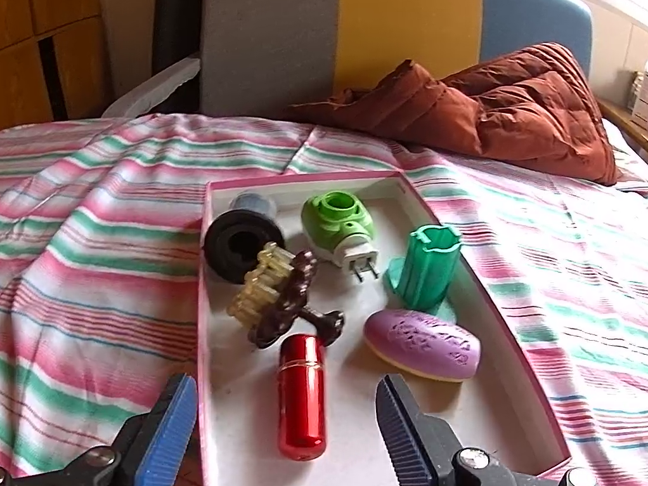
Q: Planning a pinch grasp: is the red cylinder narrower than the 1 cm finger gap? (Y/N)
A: N
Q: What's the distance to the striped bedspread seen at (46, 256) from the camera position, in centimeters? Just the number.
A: 30.5
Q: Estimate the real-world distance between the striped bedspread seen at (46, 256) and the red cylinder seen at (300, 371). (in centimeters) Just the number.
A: 25.4
